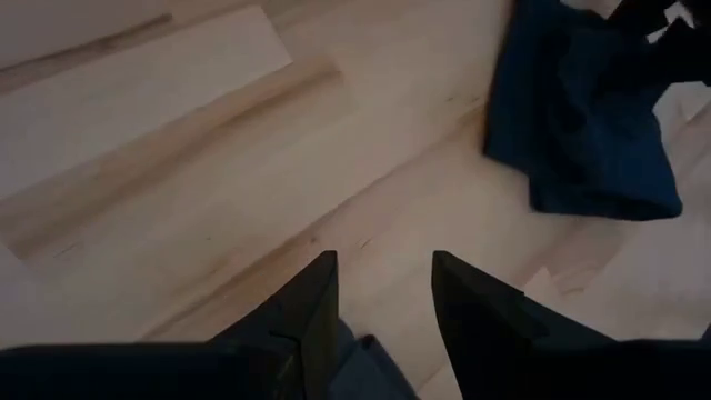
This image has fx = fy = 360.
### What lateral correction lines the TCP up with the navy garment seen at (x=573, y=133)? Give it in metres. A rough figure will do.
Approximately 0.16m to the right.

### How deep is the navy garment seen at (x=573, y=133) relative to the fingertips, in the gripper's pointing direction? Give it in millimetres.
The navy garment seen at (x=573, y=133) is 193mm ahead.

